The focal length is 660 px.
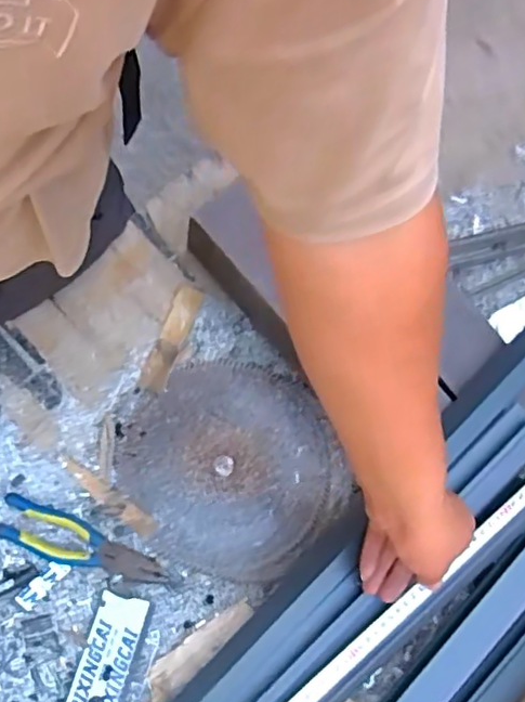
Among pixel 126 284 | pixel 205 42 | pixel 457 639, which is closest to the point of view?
pixel 205 42

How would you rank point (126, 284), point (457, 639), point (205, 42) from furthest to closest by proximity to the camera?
point (126, 284) > point (457, 639) > point (205, 42)

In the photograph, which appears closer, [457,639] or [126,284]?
[457,639]

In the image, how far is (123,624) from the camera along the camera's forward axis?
65.3 cm

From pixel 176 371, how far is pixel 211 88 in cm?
48.9

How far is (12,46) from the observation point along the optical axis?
260 millimetres

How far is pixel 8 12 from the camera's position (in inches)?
9.70

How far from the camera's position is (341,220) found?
376 mm

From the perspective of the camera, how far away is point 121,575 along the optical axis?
26.88 inches

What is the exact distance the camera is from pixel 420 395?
47.7 cm

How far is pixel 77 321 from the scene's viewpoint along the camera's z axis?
2.456ft

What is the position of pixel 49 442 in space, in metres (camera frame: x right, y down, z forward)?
(-0.241, 0.104, 0.713)

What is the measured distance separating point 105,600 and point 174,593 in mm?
77

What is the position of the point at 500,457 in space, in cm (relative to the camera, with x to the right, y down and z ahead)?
(24.2, 11.6, 70.8)

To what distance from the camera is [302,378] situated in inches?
31.29

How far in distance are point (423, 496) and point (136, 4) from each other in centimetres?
38.5

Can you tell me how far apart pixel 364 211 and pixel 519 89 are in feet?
2.201

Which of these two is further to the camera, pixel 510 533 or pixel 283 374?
pixel 283 374

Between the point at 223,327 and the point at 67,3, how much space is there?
55.4 cm

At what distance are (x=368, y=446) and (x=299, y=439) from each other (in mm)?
276

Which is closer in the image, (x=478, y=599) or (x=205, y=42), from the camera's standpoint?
(x=205, y=42)

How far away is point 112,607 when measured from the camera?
662 millimetres

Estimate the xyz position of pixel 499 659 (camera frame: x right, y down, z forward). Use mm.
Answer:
(246, 325, 683)
